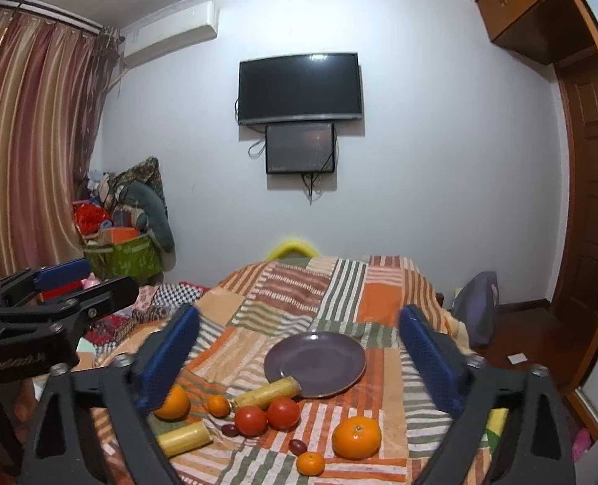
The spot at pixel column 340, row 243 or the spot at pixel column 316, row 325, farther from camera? the spot at pixel column 340, row 243
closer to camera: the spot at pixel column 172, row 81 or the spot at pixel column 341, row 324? the spot at pixel column 341, row 324
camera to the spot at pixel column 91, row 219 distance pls around 1.33 m
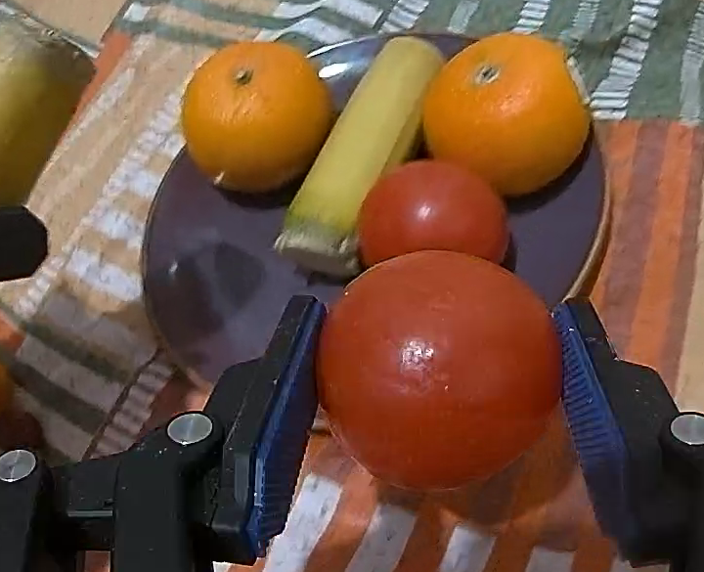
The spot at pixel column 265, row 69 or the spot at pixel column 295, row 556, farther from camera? the spot at pixel column 265, row 69
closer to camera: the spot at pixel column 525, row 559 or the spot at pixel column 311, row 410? the spot at pixel column 311, row 410
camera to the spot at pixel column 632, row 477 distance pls around 0.07 m
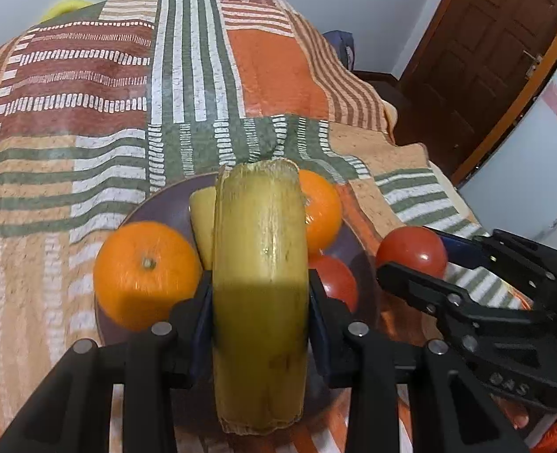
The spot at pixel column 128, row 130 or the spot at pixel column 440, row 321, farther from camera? the spot at pixel column 128, row 130
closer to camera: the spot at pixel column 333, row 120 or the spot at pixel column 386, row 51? the spot at pixel column 333, row 120
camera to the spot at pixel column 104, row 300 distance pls around 0.12 m
